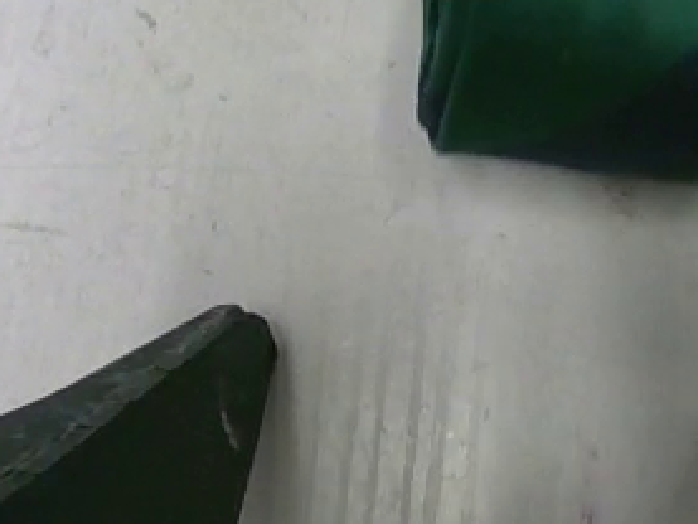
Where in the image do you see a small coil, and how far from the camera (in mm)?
(626, 16), 122 mm

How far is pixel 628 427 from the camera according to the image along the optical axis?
0.147 metres

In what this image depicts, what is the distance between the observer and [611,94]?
127mm

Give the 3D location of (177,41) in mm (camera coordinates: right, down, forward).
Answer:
(-25, -34, 173)

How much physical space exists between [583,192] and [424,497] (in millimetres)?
48

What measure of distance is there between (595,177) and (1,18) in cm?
9.5

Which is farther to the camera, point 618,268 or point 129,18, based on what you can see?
point 129,18

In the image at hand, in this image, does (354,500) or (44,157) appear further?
(44,157)

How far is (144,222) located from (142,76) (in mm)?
23

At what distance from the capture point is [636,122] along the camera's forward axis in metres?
0.130

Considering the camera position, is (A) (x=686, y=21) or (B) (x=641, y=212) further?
(B) (x=641, y=212)

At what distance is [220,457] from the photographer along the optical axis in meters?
0.139

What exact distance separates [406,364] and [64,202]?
5.6 cm

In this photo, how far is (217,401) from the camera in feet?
0.453

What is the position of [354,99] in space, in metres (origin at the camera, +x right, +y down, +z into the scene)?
(0.001, -0.024, 0.165)

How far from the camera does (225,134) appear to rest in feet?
0.550

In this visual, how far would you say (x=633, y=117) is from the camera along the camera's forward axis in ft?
0.425

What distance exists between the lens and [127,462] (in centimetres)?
11.2
